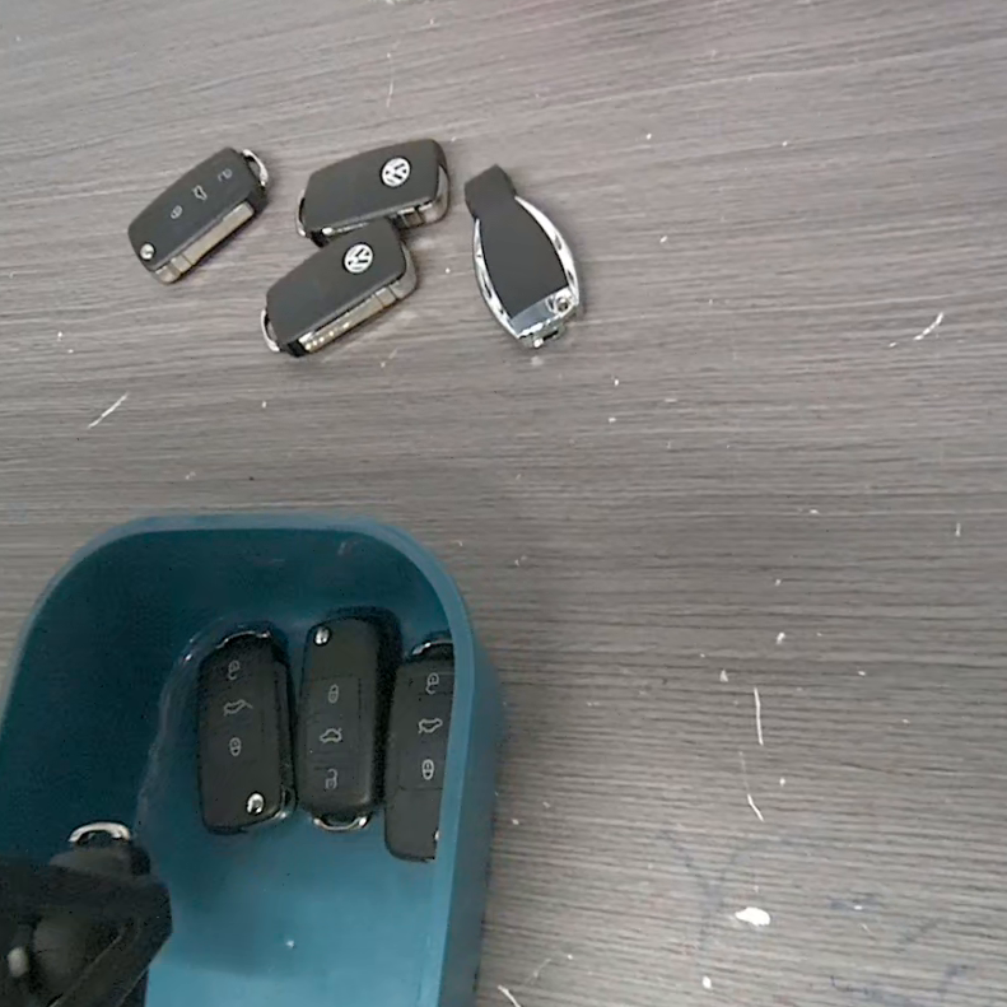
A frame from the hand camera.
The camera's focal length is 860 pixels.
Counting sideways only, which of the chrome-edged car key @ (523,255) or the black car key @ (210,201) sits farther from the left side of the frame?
the chrome-edged car key
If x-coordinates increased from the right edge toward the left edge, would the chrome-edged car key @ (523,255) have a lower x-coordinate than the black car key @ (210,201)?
yes
